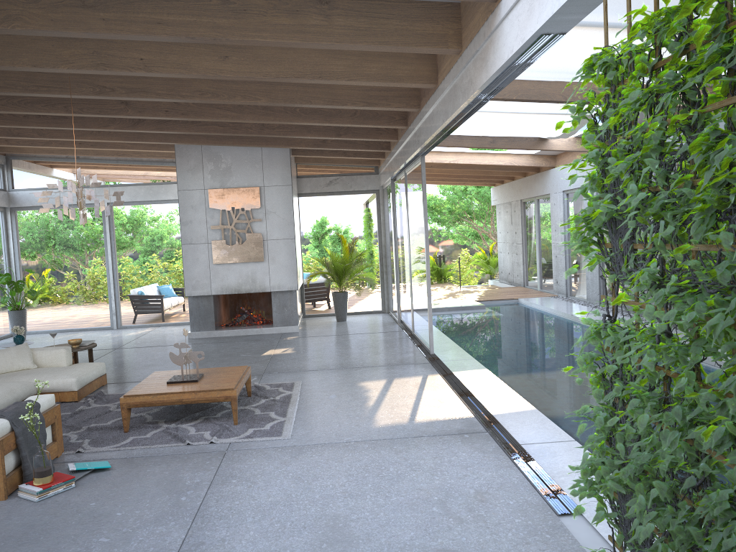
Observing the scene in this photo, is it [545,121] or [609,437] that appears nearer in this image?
[609,437]

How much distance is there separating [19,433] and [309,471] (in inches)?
82.1

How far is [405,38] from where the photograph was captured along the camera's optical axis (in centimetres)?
512

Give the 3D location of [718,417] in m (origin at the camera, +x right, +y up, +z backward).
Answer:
(0.94, -0.38, -1.71)

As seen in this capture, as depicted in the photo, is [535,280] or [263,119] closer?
[263,119]

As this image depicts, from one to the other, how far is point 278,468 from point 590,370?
8.91 ft

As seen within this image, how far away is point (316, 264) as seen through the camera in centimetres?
1381

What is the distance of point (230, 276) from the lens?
11569 millimetres

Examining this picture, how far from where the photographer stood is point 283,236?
11587 millimetres

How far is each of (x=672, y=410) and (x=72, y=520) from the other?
141 inches

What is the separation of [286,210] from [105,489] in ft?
24.9

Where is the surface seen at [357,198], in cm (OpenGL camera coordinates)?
(-23, 169, -1378)

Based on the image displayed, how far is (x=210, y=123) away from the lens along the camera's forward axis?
31.7ft

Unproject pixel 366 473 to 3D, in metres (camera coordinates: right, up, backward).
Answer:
(-0.01, -1.40, -4.51)

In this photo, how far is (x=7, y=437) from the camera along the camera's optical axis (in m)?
4.43

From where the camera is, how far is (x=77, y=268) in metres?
13.5

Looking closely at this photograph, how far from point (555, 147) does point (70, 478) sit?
10755 mm

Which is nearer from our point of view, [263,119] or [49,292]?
[263,119]

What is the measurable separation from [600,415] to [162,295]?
12.2 metres

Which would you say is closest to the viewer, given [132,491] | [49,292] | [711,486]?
[711,486]

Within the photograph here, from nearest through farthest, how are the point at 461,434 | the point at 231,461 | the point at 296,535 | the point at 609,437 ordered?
the point at 609,437 < the point at 296,535 < the point at 231,461 < the point at 461,434

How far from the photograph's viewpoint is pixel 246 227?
11.5 meters

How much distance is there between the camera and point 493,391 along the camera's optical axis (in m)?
6.63
